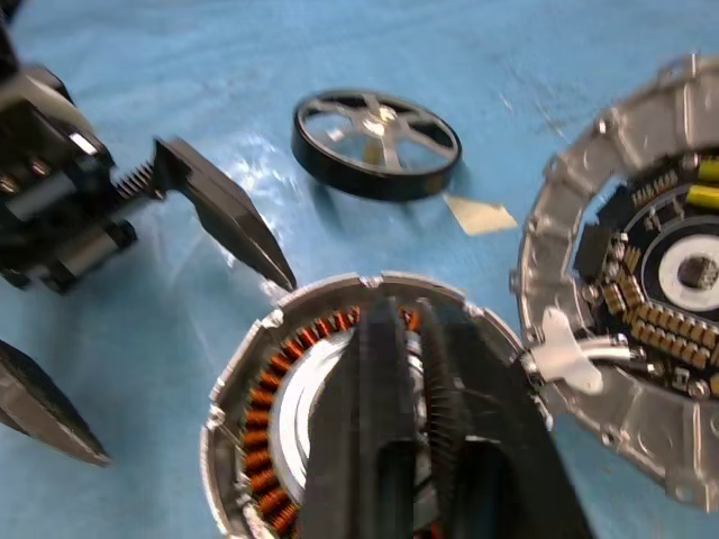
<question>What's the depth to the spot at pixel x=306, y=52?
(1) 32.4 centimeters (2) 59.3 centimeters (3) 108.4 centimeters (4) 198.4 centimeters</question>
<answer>(1)</answer>
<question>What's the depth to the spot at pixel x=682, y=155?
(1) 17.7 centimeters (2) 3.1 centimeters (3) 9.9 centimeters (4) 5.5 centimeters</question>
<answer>(3)</answer>
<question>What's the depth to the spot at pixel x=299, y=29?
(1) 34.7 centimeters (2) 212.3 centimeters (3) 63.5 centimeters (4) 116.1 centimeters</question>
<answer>(1)</answer>
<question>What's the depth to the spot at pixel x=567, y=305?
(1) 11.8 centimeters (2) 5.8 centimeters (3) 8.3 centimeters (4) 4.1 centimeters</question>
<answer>(1)</answer>
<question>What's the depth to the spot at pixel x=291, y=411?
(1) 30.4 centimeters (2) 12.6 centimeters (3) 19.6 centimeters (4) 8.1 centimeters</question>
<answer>(2)</answer>
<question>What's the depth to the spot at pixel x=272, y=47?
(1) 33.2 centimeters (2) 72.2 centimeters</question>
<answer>(1)</answer>
